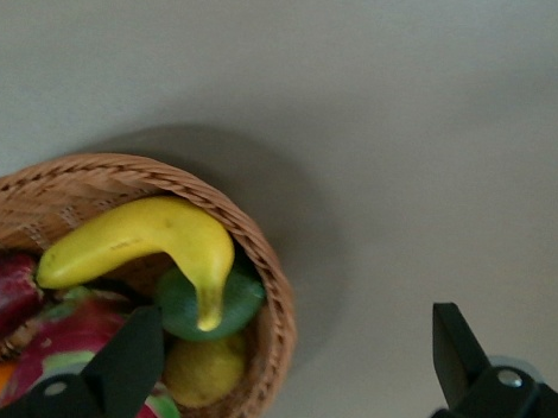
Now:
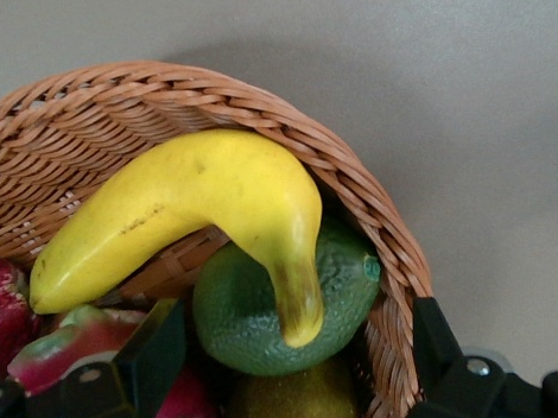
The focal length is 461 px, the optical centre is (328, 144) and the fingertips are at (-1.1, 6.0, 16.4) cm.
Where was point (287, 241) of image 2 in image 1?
[208, 276]
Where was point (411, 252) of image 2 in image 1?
[281, 284]
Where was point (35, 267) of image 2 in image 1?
[44, 257]
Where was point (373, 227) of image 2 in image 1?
[261, 268]
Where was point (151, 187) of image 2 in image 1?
[135, 226]
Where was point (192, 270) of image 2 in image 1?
[154, 267]
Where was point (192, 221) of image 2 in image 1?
[157, 249]
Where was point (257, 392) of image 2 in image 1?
[186, 348]
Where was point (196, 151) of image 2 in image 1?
[167, 212]
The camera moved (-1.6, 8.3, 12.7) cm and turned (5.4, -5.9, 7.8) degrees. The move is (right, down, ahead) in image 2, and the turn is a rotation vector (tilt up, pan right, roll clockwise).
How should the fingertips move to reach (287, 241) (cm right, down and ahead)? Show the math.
Match in image 1: (208, 276)
Lens distortion: small
Without the rotation = (208, 276) rotated by (-5.4, 5.9, -7.8) degrees = (276, 334)
Disparity in y = 334 - 241 = 93 px
Pixels from centre = 334 - 144 = 190 px
Depth = (focal length * move down - pixels from centre * move ahead) / disparity = (461 * 8.3 - 190 * 12.7) / 93 = (3826.3 - 2413) / 93 = 1413.3 / 93 = 15.2 cm
Right of the camera = (x - centre x) * depth / focal length = (287 - 328) * 15.2 / 461 = -1.4 cm
Down from the camera = (y - centre y) * depth / focal length = (241 - 144) * 15.2 / 461 = 3.2 cm
Offset = (right, down, depth) - fingertips = (-1.4, 3.2, 15.2) - (-1.1, 6.0, 16.4) = (-0.3, -2.8, -1.2) cm
Between the fingers? no
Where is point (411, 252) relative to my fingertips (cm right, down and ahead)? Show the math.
Match in image 1: (281, 284)
Lens distortion: small
Without the rotation = (281, 284) rotated by (-5.4, 5.9, -7.8) degrees = (351, 334)
Disparity in y = 334 - 252 = 82 px
Pixels from centre = 334 - 144 = 190 px
Depth = (focal length * move down - pixels from centre * move ahead) / disparity = (461 * 8.3 - 190 * 12.7) / 82 = (3826.3 - 2413) / 82 = 1413.3 / 82 = 17.2 cm
Right of the camera = (x - centre x) * depth / focal length = (411 - 328) * 17.2 / 461 = 3.1 cm
Down from the camera = (y - centre y) * depth / focal length = (252 - 144) * 17.2 / 461 = 4.0 cm
Offset = (right, down, depth) - fingertips = (3.1, 4.0, 17.2) - (-1.1, 6.0, 16.4) = (4.2, -2.0, 0.8) cm
Between the fingers? maybe
